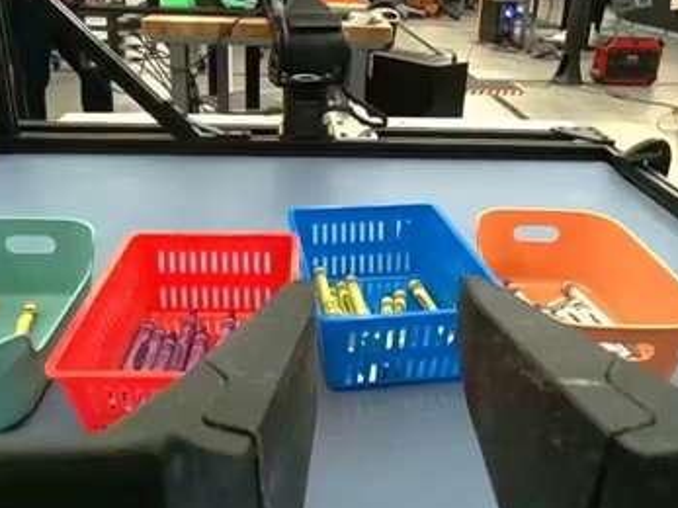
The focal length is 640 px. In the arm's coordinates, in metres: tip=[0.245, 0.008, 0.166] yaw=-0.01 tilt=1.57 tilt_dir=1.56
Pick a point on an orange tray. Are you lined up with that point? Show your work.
Orange tray: pixel (546, 245)
Spot straight below the gripper: below the picture
Error right in the picture ≈ 0.158 m
Error up in the picture ≈ 0.336 m
Picture right, in the arm's axes = (cos(yaw), sin(yaw)) = (cos(-0.01), sin(-0.01)) = (1.000, -0.010)
Picture up, in the arm's axes = (-sin(yaw), cos(yaw)) = (0.010, 1.000)
Move = error right × picture right + error up × picture up = 0.158 × (1.000, -0.010) + 0.336 × (0.010, 1.000) = (0.161, 0.334) m
Goal = tip + move = (0.245, 0.008) + (0.161, 0.334) = (0.406, 0.342) m
Distance to move = √(0.161² + 0.334²) = 0.371 m
Lined up (within 0.02 m)? 0.371 ≥ 0.02, so no
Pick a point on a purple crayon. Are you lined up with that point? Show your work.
Purple crayon: pixel (137, 352)
Spot straight below the gripper: below the picture
Error right in the picture ≈ -0.115 m
Error up in the picture ≈ 0.227 m
Picture right, in the arm's axes = (cos(yaw), sin(yaw)) = (cos(-0.01), sin(-0.01)) = (1.000, -0.010)
Picture up, in the arm's axes = (-sin(yaw), cos(yaw)) = (0.010, 1.000)
Move = error right × picture right + error up × picture up = -0.115 × (1.000, -0.010) + 0.227 × (0.010, 1.000) = (-0.113, 0.228) m
Goal = tip + move = (0.245, 0.008) + (-0.113, 0.228) = (0.132, 0.236) m
Distance to move = √((-0.113)² + 0.228²) = 0.254 m
Lined up (within 0.02 m)? 0.254 ≥ 0.02, so no
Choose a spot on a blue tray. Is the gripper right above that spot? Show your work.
Blue tray: pixel (385, 243)
Spot straight below the gripper: below the picture
Error right in the picture ≈ 0.040 m
Error up in the picture ≈ 0.343 m
Picture right, in the arm's axes = (cos(yaw), sin(yaw)) = (cos(-0.01), sin(-0.01)) = (1.000, -0.010)
Picture up, in the arm's axes = (-sin(yaw), cos(yaw)) = (0.010, 1.000)
Move = error right × picture right + error up × picture up = 0.040 × (1.000, -0.010) + 0.343 × (0.010, 1.000) = (0.043, 0.343) m
Goal = tip + move = (0.245, 0.008) + (0.043, 0.343) = (0.288, 0.351) m
Distance to move = √(0.043² + 0.343²) = 0.346 m
Lined up (within 0.02 m)? 0.346 ≥ 0.02, so no
